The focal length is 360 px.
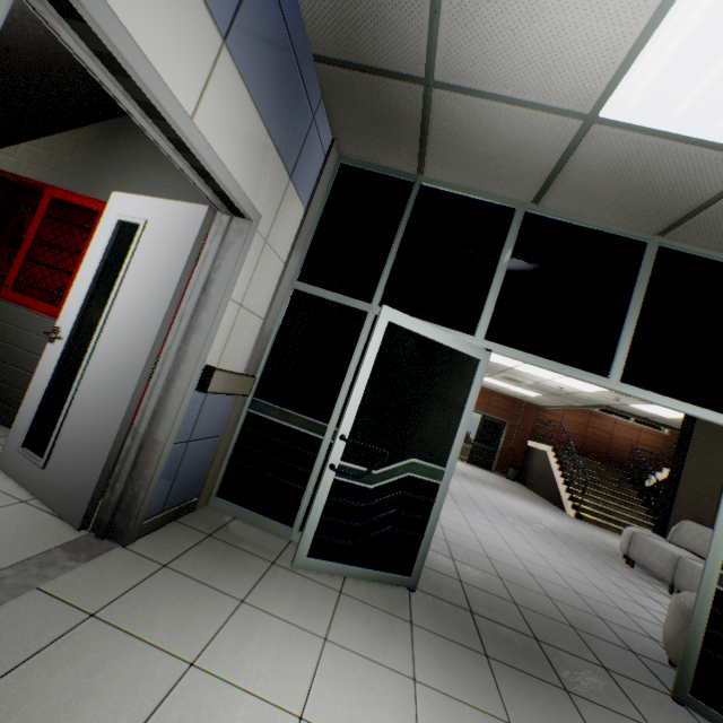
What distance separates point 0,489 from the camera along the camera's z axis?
2.25 meters

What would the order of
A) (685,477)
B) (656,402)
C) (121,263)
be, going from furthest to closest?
(685,477)
(656,402)
(121,263)

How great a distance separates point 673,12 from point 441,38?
1.04 meters

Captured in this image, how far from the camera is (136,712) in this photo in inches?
49.8

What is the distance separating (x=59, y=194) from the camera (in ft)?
10.0

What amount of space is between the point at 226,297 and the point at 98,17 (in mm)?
1342

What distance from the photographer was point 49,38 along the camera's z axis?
2.72 metres

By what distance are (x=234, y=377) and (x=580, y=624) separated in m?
3.73

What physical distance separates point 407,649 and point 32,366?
12.3 ft

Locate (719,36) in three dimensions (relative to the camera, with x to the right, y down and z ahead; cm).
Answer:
(156, -142, 158)

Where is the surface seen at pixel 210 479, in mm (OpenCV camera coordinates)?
(-1224, 958, 2934)

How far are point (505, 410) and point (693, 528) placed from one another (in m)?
9.28

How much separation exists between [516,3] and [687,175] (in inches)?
60.7

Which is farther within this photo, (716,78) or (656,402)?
(656,402)

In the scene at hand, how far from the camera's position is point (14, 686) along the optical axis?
1.21 metres

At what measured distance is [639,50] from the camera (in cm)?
174

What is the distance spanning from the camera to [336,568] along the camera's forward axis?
2.62 m

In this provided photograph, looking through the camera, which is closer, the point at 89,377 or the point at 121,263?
the point at 89,377

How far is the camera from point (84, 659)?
138 centimetres

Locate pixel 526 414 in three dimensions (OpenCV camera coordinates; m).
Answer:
(7.00, 2.22, 15.29)

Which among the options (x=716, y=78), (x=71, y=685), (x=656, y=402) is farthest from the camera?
(x=656, y=402)

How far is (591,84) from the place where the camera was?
196 cm
